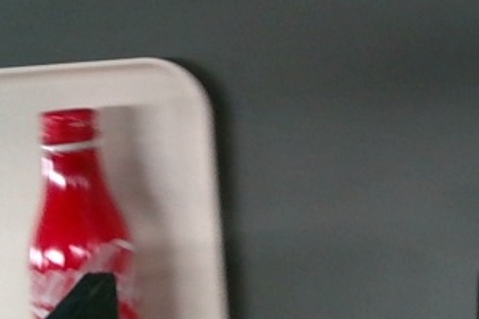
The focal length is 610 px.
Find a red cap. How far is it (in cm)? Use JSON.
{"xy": [62, 127], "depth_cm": 30.0}
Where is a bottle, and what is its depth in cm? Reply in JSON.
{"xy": [80, 235], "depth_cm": 29.9}
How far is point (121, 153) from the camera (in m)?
0.35
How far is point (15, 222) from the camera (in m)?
0.36
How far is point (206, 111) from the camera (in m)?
0.34
